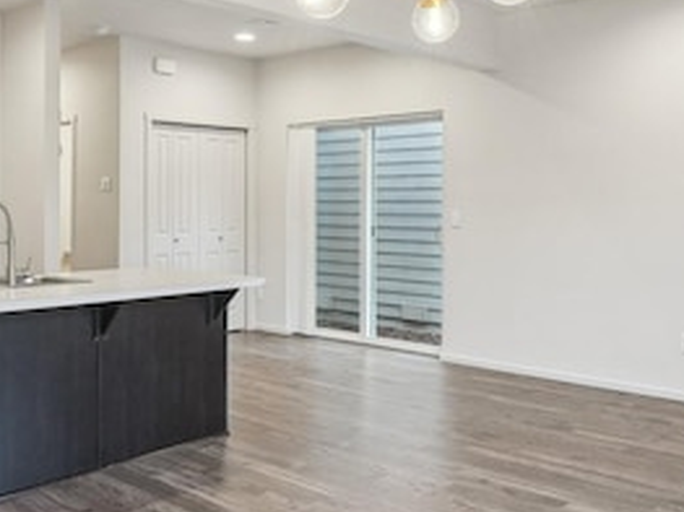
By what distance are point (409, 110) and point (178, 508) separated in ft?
14.2

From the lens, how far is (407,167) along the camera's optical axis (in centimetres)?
712

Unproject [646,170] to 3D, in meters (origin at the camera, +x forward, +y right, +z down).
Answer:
(5.46, 2.03, -0.58)

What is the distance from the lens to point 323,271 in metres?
7.80

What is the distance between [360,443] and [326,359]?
7.54 feet

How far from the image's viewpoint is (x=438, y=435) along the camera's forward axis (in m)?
4.53

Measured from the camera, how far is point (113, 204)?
6.92 metres

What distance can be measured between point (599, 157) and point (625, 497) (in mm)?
2755

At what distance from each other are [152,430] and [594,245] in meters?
3.33

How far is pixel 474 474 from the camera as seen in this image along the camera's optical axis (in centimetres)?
388

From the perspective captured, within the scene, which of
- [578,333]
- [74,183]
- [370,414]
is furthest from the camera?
[74,183]

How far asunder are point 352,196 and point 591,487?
426 cm

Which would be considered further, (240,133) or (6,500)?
(240,133)

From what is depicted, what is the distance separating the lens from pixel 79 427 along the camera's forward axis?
374cm

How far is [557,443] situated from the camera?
14.5ft

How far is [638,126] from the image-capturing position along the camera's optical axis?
547cm

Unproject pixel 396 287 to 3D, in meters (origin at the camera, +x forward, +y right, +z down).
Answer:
(7.27, 0.48, 0.28)

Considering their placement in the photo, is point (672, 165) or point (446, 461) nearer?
point (446, 461)

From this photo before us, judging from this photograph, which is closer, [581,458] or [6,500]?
[6,500]

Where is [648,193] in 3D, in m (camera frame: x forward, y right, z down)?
(5.45, 2.05, -0.42)

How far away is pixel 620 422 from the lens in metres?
4.85

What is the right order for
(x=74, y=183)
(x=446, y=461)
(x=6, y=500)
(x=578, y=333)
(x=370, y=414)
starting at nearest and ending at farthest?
(x=6, y=500) < (x=446, y=461) < (x=370, y=414) < (x=578, y=333) < (x=74, y=183)

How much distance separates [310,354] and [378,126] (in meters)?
2.17
